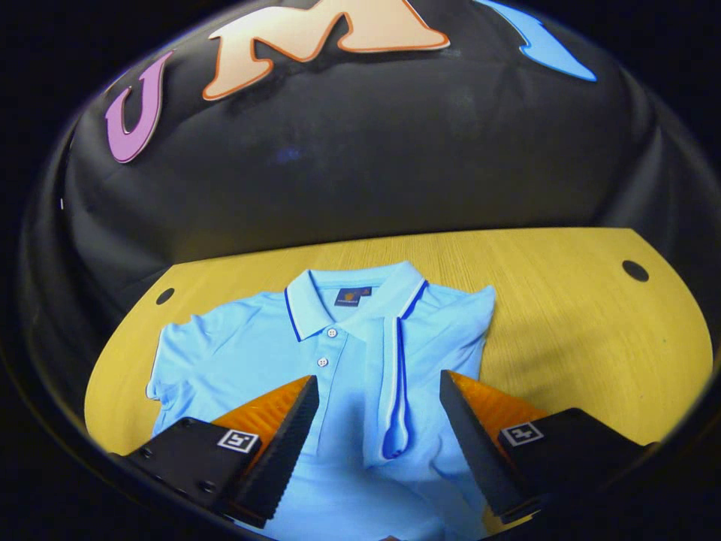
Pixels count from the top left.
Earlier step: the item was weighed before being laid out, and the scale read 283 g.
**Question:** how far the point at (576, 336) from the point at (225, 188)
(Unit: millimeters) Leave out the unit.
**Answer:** 518

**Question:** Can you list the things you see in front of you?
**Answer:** I see a light blue polo shirt on a wooden table, a black covering behind it with colourful letters, and my two gripper fingers with black-and-white markers.

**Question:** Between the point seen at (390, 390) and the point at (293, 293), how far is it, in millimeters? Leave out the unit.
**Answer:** 175

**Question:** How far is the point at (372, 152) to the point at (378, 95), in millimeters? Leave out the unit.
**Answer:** 92

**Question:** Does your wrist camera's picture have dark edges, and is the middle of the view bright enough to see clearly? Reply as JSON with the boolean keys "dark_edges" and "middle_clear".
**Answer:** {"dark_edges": true, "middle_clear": true}

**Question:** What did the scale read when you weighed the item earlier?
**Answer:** The scale read 283 g.

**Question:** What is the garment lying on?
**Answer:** A yellowish wooden tabletop

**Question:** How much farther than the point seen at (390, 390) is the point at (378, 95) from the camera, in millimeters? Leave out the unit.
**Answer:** 57

